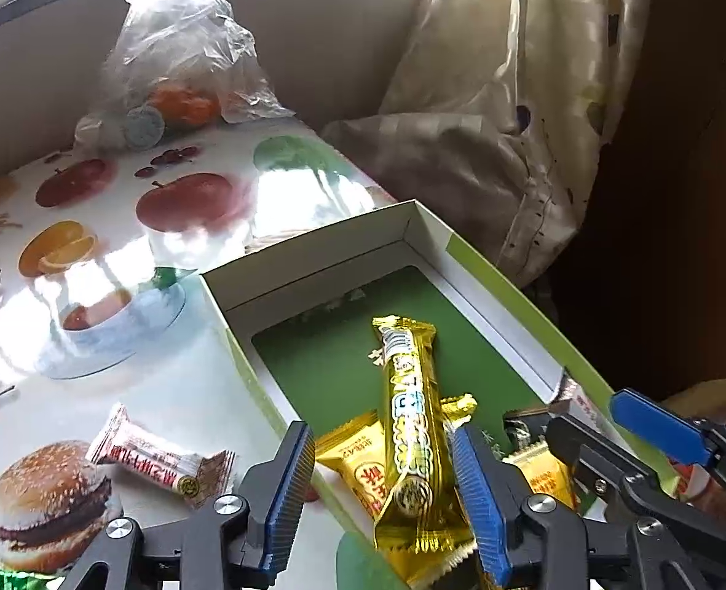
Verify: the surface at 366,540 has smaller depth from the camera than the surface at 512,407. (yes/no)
Yes
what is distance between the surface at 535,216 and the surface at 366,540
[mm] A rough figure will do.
That's roughly 524 millimeters.
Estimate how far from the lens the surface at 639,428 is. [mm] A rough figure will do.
Maybe 134 millimeters.
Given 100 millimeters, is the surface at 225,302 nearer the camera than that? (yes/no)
No
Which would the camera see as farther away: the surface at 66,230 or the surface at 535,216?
Probably the surface at 535,216.
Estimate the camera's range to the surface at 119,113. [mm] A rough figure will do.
Estimated at 299 millimeters.
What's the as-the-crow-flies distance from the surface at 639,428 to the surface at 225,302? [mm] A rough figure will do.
That's roughly 223 millimeters.
